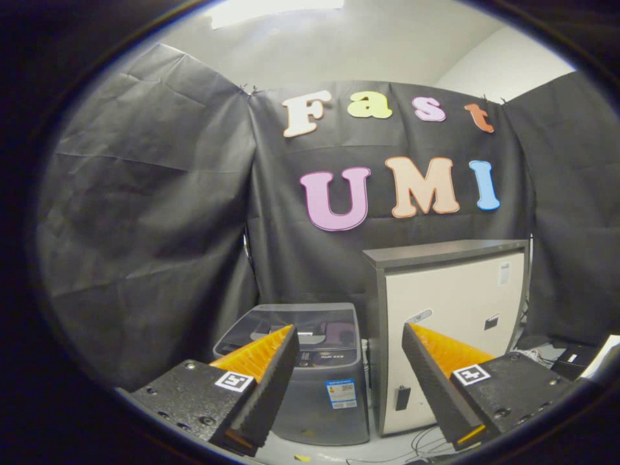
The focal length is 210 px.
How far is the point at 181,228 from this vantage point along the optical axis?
0.531m

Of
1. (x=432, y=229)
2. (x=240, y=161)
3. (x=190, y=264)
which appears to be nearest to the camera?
(x=190, y=264)

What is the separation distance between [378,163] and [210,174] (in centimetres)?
60.3

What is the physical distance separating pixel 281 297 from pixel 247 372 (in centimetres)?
69.3

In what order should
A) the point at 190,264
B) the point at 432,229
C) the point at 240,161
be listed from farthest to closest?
the point at 240,161 > the point at 432,229 > the point at 190,264

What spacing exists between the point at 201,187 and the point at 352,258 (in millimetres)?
586

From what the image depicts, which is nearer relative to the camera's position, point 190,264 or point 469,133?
point 190,264

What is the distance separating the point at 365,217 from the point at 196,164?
2.083 ft

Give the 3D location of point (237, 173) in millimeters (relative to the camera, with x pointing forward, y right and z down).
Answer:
(746, -281, -254)

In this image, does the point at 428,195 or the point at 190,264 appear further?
the point at 428,195

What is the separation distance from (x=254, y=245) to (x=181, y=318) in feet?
1.313

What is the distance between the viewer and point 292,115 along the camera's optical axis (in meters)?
0.785

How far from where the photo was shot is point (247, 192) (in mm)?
787

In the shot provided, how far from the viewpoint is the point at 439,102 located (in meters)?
0.732

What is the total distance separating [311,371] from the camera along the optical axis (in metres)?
0.315

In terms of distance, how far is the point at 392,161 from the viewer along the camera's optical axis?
70.5 cm

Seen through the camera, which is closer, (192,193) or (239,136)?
(192,193)

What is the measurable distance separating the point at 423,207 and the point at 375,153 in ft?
0.977

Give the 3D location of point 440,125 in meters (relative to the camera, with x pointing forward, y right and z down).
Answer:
(0.711, 0.559, -0.580)

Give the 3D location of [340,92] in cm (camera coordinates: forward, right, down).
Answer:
(77.6, 9.8, -75.1)

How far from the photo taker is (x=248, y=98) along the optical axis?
0.835 metres

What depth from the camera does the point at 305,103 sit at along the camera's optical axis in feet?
2.568

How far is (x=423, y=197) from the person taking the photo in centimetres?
67.4
